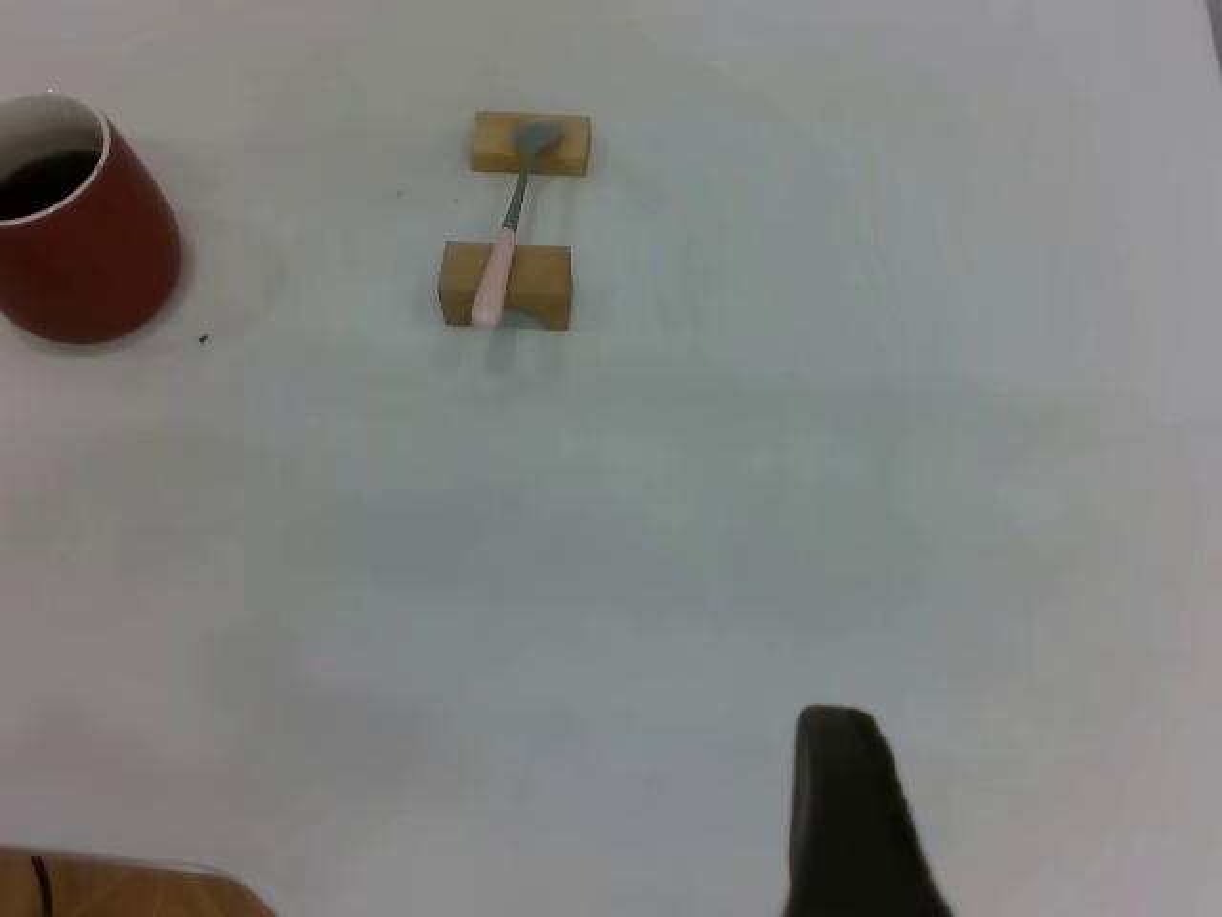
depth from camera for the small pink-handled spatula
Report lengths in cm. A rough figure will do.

61

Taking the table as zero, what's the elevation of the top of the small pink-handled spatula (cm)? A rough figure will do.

4

